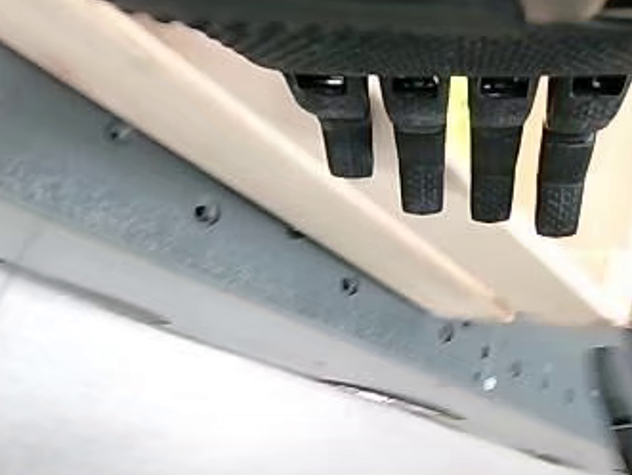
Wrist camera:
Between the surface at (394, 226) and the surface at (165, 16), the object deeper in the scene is the surface at (394, 226).
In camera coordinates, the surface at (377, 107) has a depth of 165 millimetres.
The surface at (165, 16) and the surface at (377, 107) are 100 millimetres apart.
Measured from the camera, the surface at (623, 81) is 85 millimetres away.
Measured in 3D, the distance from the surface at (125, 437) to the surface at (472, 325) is 447 millimetres.
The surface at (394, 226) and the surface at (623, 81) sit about 172 millimetres from each other.
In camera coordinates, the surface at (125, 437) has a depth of 682 millimetres.
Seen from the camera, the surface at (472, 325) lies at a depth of 394 millimetres.
